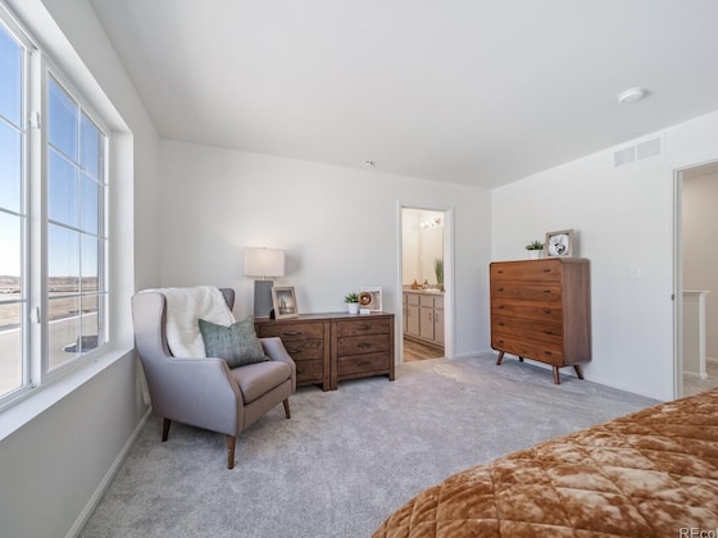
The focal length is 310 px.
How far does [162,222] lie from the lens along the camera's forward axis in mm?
2890

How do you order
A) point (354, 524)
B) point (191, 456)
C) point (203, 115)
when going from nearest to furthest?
1. point (354, 524)
2. point (191, 456)
3. point (203, 115)

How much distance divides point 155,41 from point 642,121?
3.63 m

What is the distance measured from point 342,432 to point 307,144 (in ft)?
8.43

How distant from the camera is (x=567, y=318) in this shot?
3.15 metres

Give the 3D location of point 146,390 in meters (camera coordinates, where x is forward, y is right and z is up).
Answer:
(2.32, -1.63, -0.93)

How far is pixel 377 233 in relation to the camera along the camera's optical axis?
12.6 feet

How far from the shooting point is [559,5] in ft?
4.96

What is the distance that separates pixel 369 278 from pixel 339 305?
1.67 ft

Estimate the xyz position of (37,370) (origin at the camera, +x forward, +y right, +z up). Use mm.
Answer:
(1234, -1321, -419)

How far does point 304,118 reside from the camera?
2550 mm

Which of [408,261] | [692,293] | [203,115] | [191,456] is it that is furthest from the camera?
[408,261]

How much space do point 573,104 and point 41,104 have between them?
3.21 metres

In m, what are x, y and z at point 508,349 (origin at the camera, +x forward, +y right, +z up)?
(3.72, 1.77, -0.95)

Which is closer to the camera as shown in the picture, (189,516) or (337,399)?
(189,516)

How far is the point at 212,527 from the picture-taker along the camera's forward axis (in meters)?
1.35

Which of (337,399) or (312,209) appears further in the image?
(312,209)

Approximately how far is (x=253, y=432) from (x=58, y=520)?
1.11 meters

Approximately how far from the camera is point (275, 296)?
305 cm

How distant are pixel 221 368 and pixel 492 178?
3914mm

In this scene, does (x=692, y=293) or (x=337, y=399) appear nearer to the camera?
(x=337, y=399)

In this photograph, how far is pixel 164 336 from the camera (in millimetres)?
1946

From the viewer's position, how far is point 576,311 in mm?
3229
